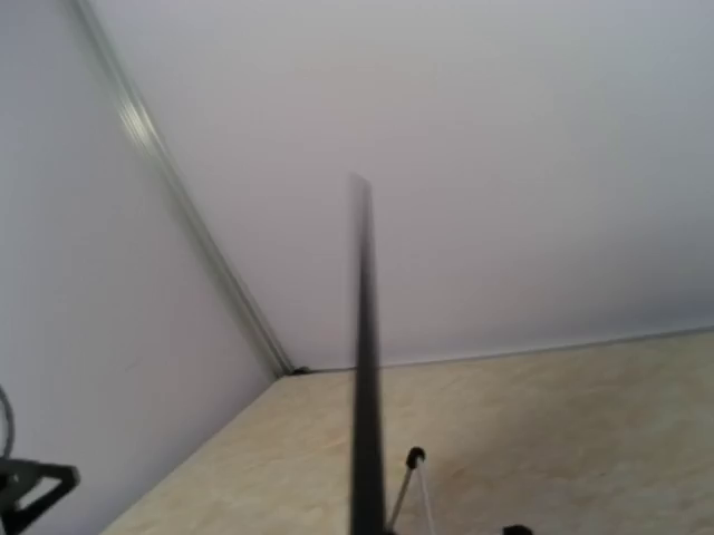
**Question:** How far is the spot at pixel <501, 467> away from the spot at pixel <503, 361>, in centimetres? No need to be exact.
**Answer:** around 21 centimetres

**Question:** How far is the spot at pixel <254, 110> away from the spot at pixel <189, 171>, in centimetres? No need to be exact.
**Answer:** around 23 centimetres

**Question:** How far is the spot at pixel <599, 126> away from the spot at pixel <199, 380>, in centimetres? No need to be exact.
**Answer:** around 80 centimetres

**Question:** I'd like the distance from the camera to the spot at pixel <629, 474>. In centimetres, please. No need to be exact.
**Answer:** around 42 centimetres

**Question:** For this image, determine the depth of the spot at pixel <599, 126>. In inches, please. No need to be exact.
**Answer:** around 22 inches

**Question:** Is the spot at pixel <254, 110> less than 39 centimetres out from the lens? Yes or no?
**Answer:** no

